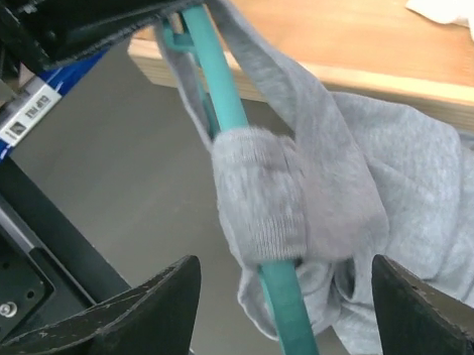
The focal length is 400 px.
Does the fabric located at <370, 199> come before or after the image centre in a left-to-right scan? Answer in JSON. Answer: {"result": "after"}
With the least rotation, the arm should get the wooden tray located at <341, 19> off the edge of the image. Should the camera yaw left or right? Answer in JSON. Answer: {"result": "left"}
